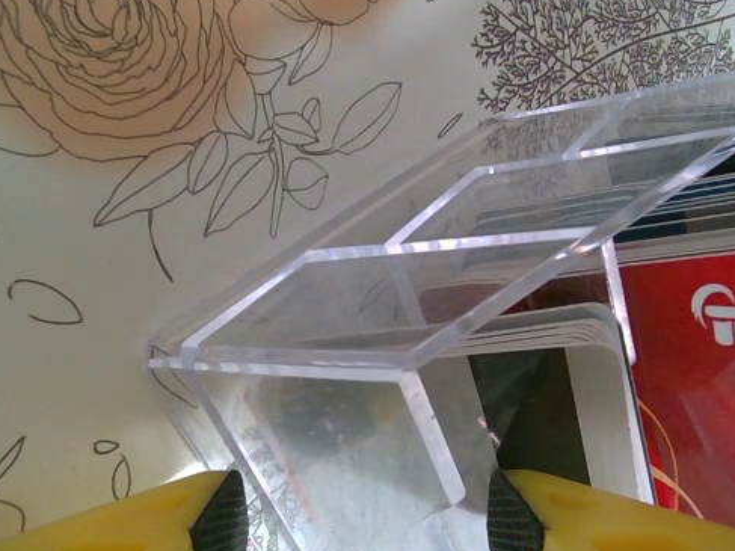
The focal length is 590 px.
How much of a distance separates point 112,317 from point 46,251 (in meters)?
0.014

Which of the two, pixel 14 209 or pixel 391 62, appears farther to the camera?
pixel 391 62

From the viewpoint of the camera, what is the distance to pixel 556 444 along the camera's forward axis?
0.085 meters

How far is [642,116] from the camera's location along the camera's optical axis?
4.45 inches

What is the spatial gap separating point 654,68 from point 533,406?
0.451ft

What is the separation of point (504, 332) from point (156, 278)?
0.180 feet

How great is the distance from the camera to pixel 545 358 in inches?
3.14

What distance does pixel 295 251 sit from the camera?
0.107 m

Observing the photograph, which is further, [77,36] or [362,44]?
[362,44]

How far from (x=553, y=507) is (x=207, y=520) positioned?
1.72 inches

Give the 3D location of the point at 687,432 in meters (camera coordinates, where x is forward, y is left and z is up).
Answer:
(0.091, -0.050, -0.024)

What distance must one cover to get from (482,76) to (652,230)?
0.204 ft

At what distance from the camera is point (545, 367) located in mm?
80

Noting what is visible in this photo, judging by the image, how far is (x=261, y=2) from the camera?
99 mm

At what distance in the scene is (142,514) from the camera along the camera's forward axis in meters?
0.074

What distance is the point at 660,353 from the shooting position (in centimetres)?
8.6

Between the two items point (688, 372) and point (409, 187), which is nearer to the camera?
point (688, 372)

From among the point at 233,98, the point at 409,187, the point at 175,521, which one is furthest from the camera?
the point at 409,187

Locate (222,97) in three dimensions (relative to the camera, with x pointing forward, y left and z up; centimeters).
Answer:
(9.7, 2.4, 2.9)

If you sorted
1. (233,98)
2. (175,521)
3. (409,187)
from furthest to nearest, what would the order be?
(409,187)
(233,98)
(175,521)

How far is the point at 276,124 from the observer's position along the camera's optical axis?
10.3cm

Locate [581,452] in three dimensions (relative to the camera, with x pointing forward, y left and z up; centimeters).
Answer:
(8.4, -3.1, -2.5)

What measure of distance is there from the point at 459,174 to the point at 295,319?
49 mm
